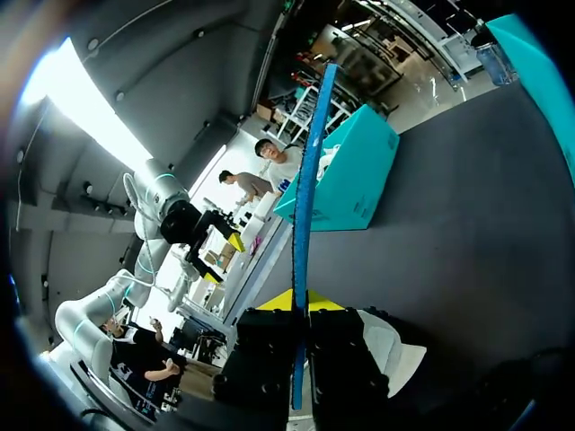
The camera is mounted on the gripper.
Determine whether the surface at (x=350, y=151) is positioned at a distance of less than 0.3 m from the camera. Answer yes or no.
No.
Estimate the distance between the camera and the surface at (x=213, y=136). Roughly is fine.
Approximately 4.4 m.
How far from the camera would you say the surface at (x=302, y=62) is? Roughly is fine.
Approximately 2.4 m.
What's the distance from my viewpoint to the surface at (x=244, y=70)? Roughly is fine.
Approximately 2.9 m.
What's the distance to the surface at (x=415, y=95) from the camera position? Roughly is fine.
Approximately 2.2 m.
